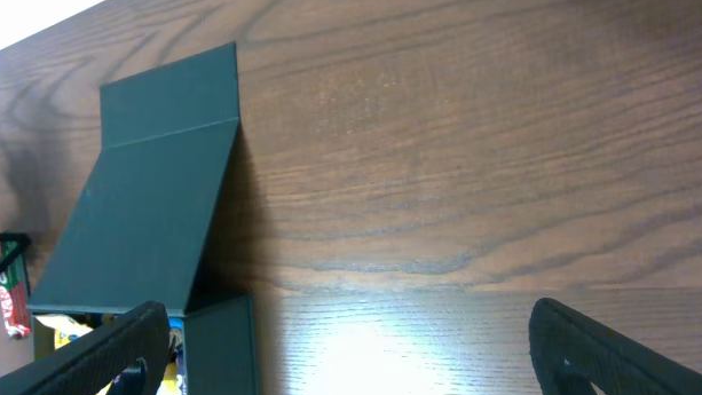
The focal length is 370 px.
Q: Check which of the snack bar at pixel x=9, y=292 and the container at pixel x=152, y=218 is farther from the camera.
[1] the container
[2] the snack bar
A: 2
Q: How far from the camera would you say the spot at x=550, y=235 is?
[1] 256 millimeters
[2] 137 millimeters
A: 1
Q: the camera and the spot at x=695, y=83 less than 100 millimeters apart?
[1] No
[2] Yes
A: 1
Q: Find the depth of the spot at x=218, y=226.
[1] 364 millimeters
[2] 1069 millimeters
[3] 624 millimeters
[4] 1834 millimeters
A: 1
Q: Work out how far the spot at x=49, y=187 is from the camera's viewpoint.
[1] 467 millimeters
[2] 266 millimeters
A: 1
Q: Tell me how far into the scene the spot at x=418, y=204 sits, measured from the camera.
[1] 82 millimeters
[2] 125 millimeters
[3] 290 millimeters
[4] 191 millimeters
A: 3
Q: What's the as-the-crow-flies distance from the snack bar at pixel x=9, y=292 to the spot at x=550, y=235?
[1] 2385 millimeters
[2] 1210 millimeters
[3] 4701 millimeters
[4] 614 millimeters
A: 4
